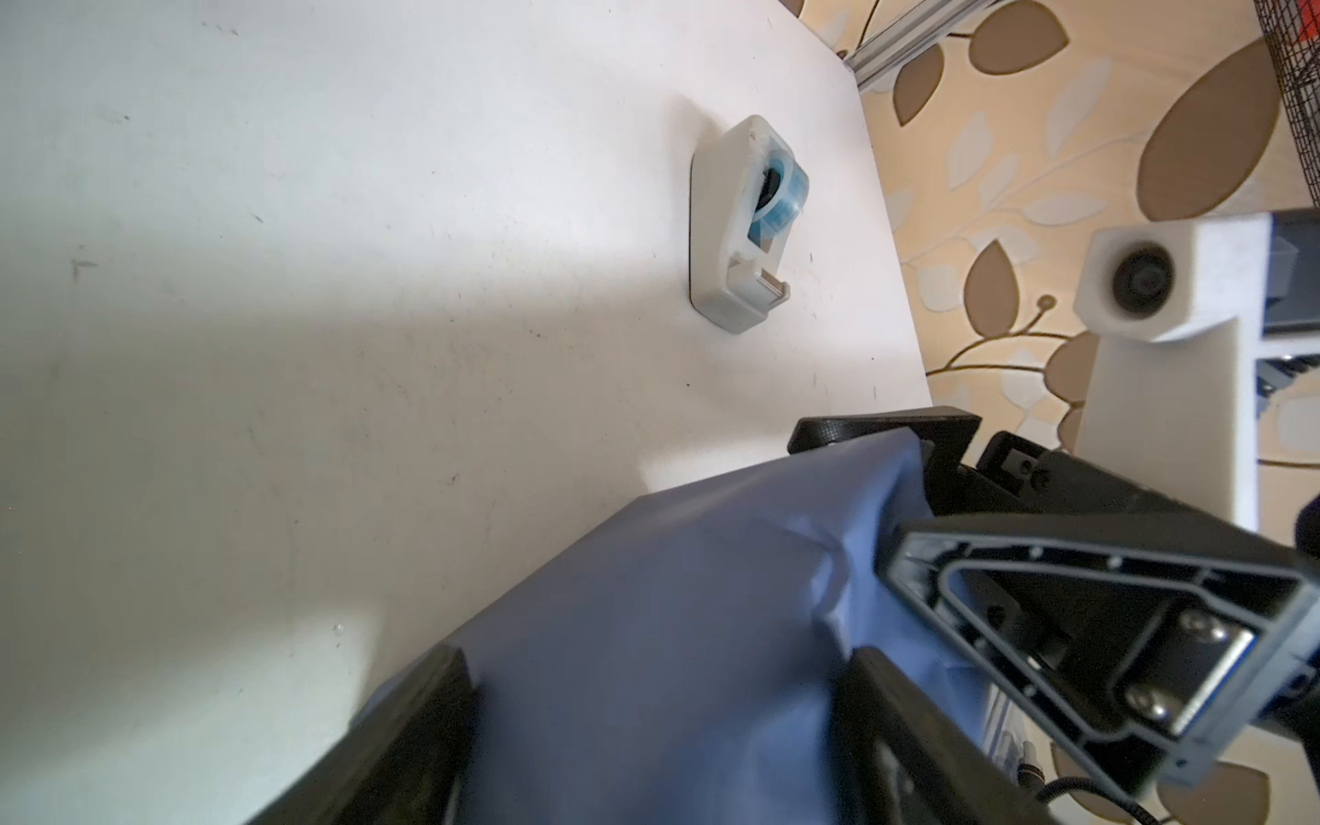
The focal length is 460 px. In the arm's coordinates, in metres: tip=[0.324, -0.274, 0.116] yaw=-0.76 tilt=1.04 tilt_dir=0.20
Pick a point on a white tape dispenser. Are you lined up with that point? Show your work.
White tape dispenser: pixel (713, 228)
Going straight down, the gripper lands at: (658, 670)
Gap right in the picture: about 0.113 m
Gap up in the picture: about 0.203 m
Picture right, in the arm's axes = (cos(yaw), sin(yaw)) = (cos(-0.76), sin(-0.76)) = (0.725, -0.689)
Picture up, in the arm's axes = (-sin(yaw), cos(yaw)) = (0.689, 0.725)
Move = gap right * picture right + gap up * picture up = 0.113 * (0.725, -0.689) + 0.203 * (0.689, 0.725) = (0.222, 0.069) m
Target = tip + move = (0.324, -0.274) + (0.222, 0.069) = (0.546, -0.205) m
Distance to move = sqrt(0.222^2 + 0.069^2) = 0.232 m
Lined up (within 0.02 m)? 0.232 >= 0.02, so no
